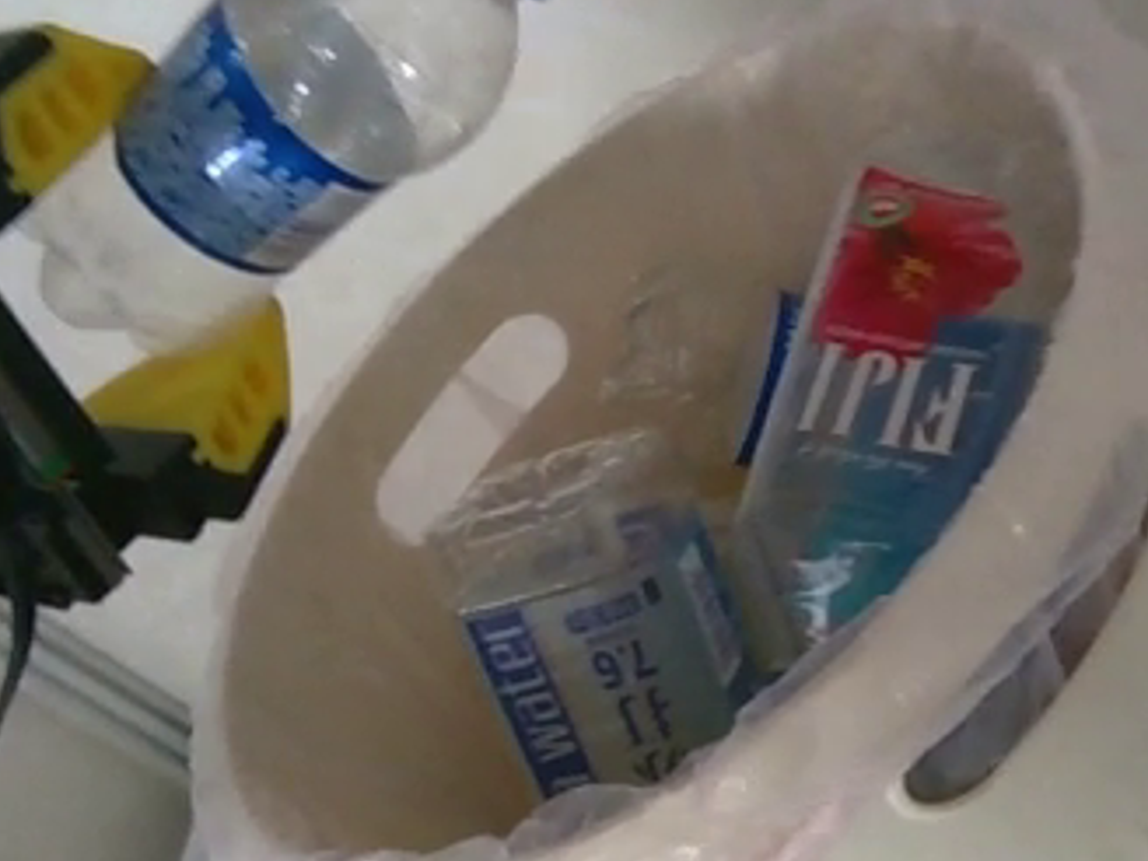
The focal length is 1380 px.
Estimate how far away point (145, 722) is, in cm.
101.5
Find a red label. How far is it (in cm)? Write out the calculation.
Pixel: (922, 260)
Opposite edges: (838, 251), (996, 296)
Size in the image = √((996 − 838)² + (296 − 251)²) = 164 px
Actual size ≈ 3.5 cm
Distance = focal length × actual size ÷ size in the image = 1380 × 3.5 ÷ 164 = 29.5 cm
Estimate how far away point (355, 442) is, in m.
0.432
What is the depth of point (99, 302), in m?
0.328
